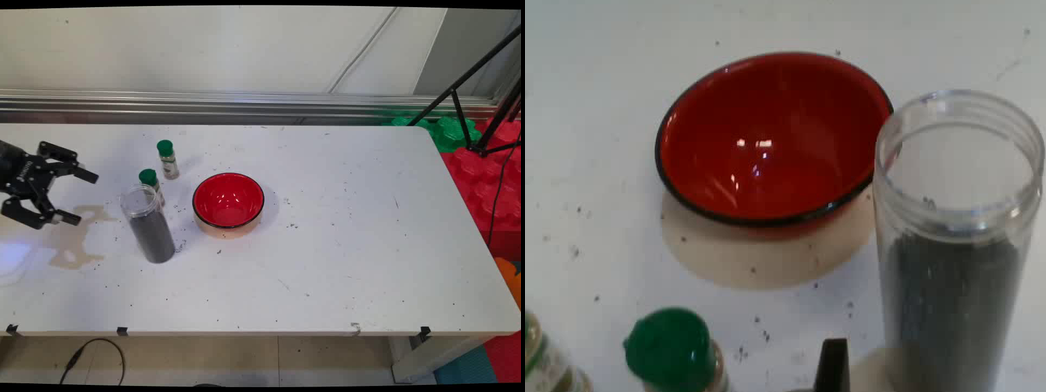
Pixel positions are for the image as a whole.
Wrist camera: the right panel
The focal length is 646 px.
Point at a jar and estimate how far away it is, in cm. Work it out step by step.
Position in the image: (959, 255)
Endpoints: (878, 248), (1025, 257)
Apparent size = √((1025 - 878)² + (257 - 248)²) = 147 px
True size ≈ 5.8 cm
Depth = focal length · true size / apparent size = 646 · 5.8 / 147 = 25.5 cm
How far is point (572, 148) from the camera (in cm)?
50.3
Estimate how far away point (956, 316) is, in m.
0.269
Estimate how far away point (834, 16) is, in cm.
58.2
